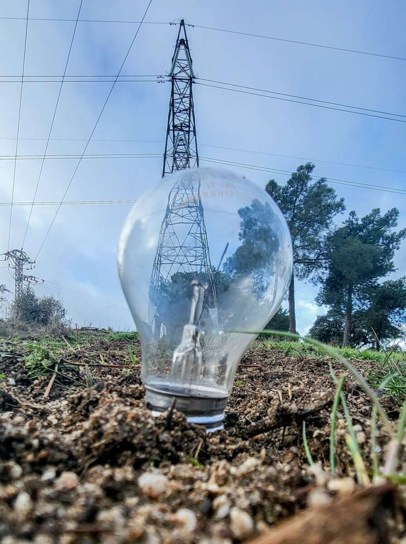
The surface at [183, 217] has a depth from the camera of 0.204 m.
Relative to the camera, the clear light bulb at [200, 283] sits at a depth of 0.193 m.
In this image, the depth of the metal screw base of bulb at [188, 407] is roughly 0.169 m.
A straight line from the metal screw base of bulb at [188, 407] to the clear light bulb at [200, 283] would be 0.049 m long.
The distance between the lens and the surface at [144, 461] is 0.132 m.
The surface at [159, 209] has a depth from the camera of 0.189 m.
